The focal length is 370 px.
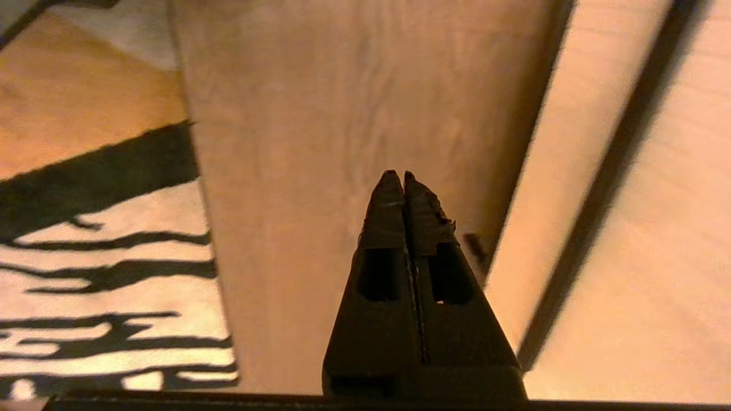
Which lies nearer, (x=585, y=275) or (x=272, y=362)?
(x=585, y=275)

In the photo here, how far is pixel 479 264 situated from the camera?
26.31 inches

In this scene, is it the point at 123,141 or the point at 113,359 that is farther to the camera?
the point at 113,359

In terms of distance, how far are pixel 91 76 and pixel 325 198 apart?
353 millimetres

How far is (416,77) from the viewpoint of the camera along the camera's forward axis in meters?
0.52

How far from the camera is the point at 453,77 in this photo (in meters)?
0.53

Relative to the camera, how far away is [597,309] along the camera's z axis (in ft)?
1.10

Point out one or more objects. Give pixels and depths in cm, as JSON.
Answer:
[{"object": "striped rug", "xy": [108, 274], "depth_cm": 61.7}]

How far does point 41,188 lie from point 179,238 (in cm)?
19.5

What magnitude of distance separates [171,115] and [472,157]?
45.2cm

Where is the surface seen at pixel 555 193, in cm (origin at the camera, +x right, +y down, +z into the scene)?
(20.8, -1.5, 40.1)

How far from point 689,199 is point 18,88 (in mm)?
710

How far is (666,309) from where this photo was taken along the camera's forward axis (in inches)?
10.53

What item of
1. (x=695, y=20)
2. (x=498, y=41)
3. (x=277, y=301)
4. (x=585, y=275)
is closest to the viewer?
(x=695, y=20)

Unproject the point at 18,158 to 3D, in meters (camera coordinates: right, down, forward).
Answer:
(-0.480, -0.066, 0.504)

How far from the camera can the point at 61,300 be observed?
0.63 meters

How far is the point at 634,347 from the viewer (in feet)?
0.97

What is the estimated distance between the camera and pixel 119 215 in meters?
0.57
